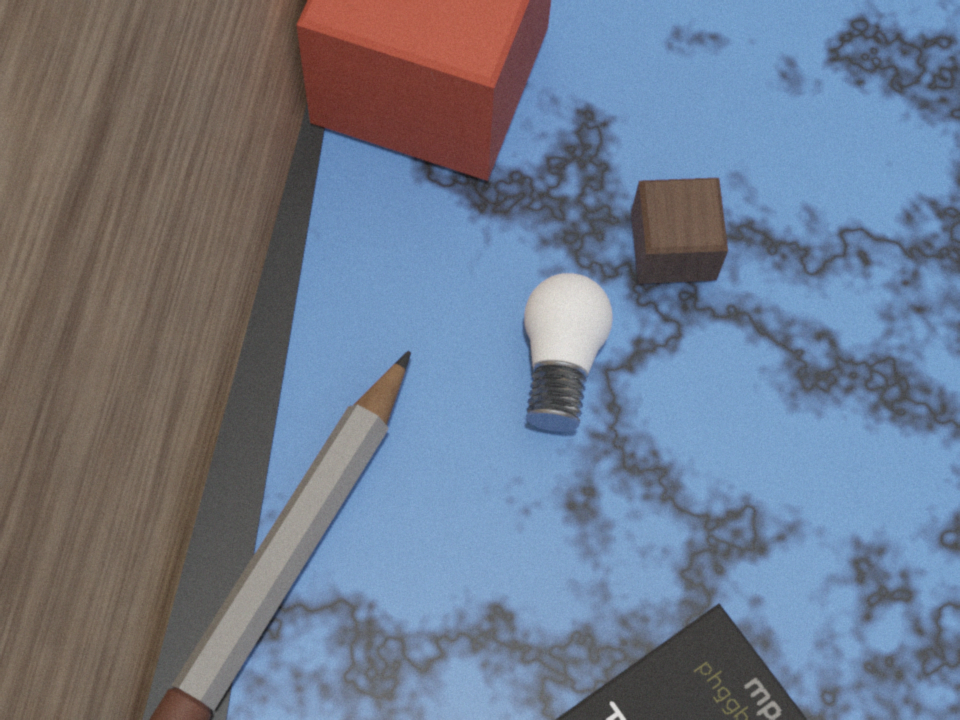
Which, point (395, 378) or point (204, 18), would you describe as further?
point (395, 378)

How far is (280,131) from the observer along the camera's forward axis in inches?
14.21

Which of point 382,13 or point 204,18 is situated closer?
point 204,18

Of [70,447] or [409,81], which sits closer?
[70,447]

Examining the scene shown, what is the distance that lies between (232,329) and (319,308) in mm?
26

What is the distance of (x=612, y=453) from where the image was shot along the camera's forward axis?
0.358 meters

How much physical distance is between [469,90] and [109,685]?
0.140 metres

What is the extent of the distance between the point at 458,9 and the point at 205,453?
107 mm

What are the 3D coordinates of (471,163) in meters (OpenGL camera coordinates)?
(-0.002, 0.045, -0.374)

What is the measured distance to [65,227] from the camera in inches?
8.78

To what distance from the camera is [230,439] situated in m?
0.356

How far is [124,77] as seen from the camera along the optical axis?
9.34 inches

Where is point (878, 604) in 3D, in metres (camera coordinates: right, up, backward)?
(0.084, -0.052, -0.348)

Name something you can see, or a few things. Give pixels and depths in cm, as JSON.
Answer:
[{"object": "block", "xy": [679, 230], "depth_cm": 35.8}, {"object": "pencil", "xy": [282, 553], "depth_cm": 33.7}]

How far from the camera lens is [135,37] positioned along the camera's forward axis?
239 mm

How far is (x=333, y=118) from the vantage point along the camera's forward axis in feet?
1.237

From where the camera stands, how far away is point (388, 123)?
1.214 ft

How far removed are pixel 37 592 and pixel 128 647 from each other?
0.069 meters
